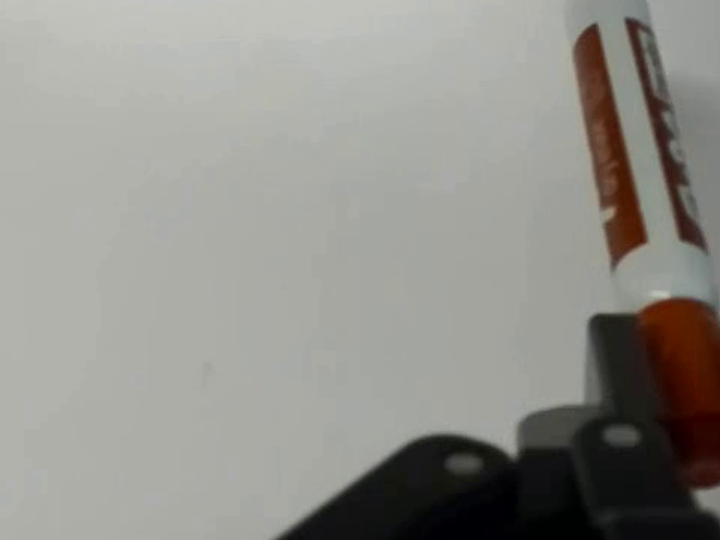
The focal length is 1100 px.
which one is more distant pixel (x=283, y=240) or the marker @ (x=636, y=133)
pixel (x=283, y=240)
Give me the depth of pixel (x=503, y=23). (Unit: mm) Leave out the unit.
284
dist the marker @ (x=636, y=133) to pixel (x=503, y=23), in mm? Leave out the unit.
100
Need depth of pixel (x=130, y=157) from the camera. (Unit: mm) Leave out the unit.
308
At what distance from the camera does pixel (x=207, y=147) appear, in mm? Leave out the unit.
304
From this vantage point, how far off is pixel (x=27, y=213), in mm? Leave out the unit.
316
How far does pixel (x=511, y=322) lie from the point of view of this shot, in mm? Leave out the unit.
289
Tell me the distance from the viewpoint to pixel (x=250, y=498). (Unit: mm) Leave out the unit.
308
